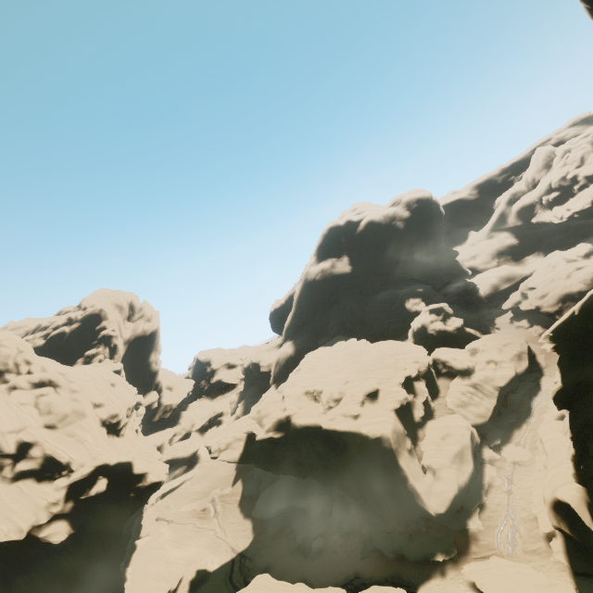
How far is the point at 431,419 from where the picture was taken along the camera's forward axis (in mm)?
37125

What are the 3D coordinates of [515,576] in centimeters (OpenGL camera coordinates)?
(1713, -2190, -2317)

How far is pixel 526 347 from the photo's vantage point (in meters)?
42.8

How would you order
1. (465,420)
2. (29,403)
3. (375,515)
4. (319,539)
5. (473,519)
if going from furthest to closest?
1. (29,403)
2. (319,539)
3. (465,420)
4. (375,515)
5. (473,519)

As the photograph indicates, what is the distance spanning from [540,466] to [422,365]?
54.0ft

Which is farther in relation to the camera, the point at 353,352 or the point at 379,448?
the point at 353,352

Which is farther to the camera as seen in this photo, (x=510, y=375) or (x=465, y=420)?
(x=510, y=375)

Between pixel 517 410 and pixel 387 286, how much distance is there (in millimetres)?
39664

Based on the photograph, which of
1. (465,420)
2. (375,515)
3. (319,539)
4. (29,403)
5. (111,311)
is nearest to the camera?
(375,515)

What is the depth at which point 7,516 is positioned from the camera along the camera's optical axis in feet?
101

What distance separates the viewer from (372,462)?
33375mm

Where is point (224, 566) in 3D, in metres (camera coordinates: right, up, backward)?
(-10.95, -41.19, -45.22)

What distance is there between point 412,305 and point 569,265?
2531 centimetres

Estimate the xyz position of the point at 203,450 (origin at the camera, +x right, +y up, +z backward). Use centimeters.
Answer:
(-2438, -4039, -7762)

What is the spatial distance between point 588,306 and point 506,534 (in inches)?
885

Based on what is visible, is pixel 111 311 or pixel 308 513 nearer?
pixel 308 513

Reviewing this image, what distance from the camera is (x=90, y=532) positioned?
3416cm

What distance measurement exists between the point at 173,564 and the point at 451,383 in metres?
49.1

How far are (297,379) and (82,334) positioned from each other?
46987 millimetres

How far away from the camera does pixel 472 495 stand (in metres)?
30.0

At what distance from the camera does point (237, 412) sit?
77938mm

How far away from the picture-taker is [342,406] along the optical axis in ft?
132

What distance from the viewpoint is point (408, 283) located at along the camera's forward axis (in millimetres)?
68438
